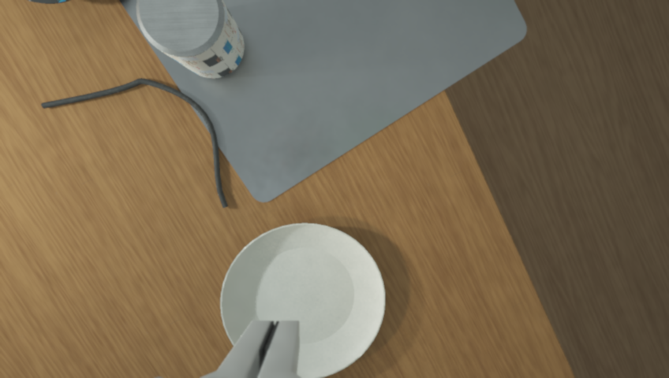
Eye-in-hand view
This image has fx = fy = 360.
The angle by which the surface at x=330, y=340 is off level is 18 deg.
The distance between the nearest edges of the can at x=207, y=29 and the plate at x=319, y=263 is 186 millimeters.
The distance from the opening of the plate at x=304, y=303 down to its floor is 21 millimeters.
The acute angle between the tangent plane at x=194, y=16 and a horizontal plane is 0 deg.
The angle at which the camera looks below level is 82 deg.
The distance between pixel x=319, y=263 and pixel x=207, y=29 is 288 millimeters.
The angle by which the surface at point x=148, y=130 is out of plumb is 90 deg.
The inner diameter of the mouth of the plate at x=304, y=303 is 196 millimeters.
